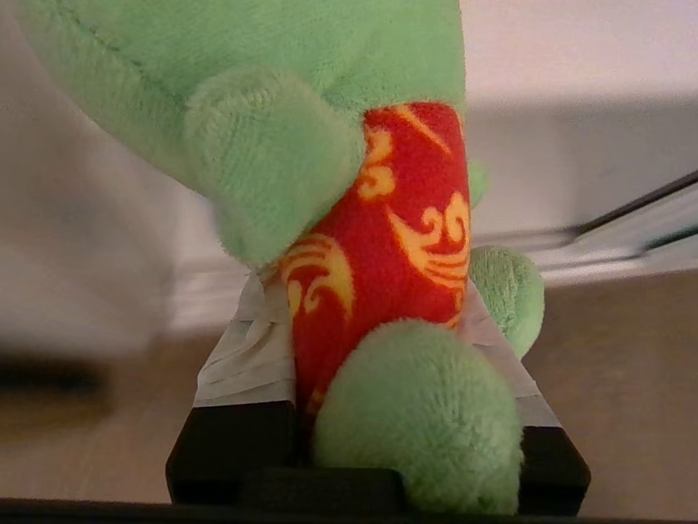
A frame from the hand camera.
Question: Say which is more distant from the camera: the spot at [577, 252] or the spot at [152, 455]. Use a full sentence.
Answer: Of the spot at [577, 252] and the spot at [152, 455], the more distant from the viewpoint is the spot at [577, 252].

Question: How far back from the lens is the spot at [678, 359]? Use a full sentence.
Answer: The camera sees the spot at [678, 359] at a depth of 106.0 centimetres.

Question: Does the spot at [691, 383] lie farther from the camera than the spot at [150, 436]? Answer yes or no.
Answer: yes

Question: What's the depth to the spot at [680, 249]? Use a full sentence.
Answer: The spot at [680, 249] has a depth from the camera of 92.7 centimetres.

